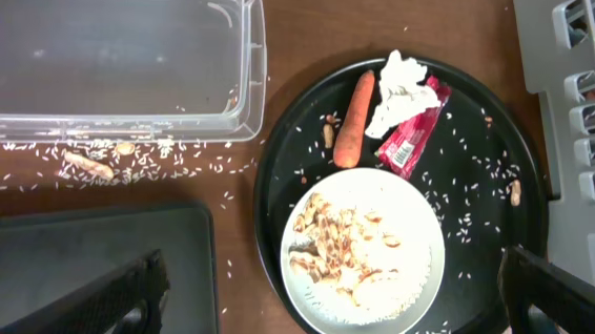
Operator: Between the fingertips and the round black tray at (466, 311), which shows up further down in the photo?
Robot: the round black tray at (466, 311)
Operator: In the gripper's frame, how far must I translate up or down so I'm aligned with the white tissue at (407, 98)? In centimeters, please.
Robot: down: 5.6cm
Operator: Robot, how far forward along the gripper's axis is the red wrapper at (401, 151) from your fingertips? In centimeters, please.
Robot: 29.9cm
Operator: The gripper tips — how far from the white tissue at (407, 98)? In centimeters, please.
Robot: 33.3cm
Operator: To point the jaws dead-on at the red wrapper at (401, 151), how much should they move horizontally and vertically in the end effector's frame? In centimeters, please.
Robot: right: 7.8cm / down: 11.7cm
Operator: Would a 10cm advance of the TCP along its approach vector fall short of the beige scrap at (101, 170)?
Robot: yes
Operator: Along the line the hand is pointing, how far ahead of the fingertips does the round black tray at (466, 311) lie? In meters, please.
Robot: 0.208m
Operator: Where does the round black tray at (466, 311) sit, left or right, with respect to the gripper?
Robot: right
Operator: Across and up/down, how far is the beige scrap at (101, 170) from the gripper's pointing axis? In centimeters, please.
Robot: left: 24.6cm / down: 10.7cm
